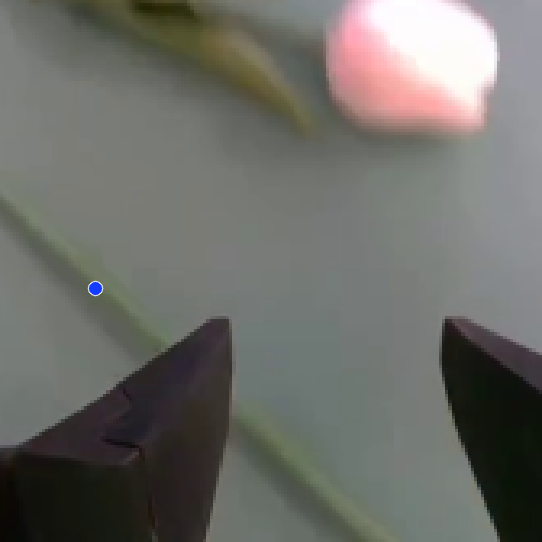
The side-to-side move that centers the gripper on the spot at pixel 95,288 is 65 mm left.
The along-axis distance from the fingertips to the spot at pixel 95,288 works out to 33 mm.
